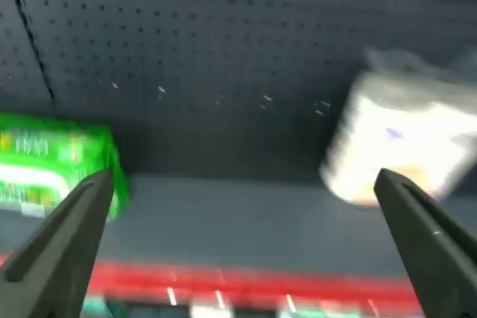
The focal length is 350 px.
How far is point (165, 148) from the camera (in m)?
0.528
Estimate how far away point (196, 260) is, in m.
0.402
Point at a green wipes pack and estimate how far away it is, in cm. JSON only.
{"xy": [19, 157], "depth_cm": 36.3}
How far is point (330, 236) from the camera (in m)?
0.434
